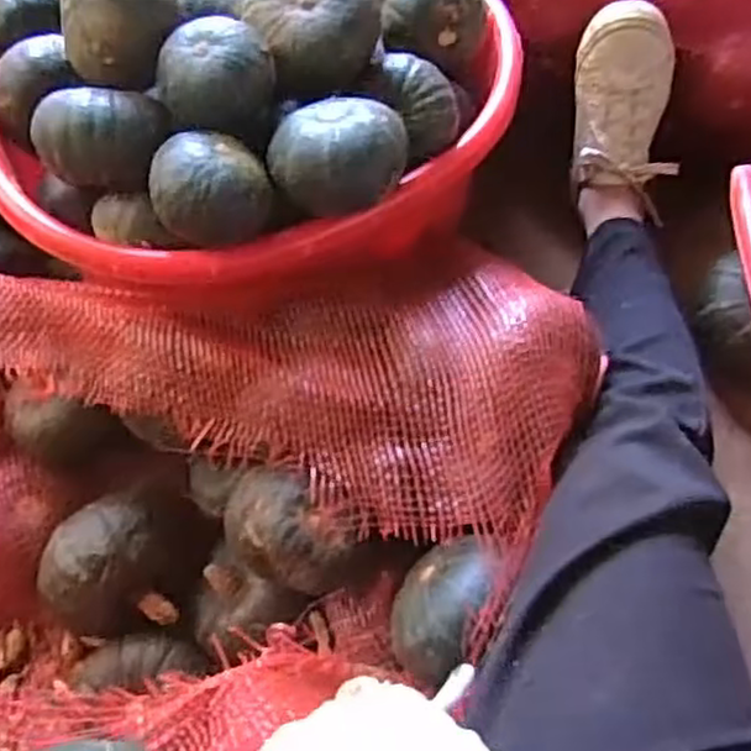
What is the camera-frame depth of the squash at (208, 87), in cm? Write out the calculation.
Edge pixels: (222, 15), (222, 133)
Real span parallel to the image plane ≈ 8.3 cm
Apparent span = 133 − 15 = 118 px
Focal length ≈ 860 px
Distance from the camera = focal length × real span / apparent span = 860 × 8.3 / 118 = 60.5 cm
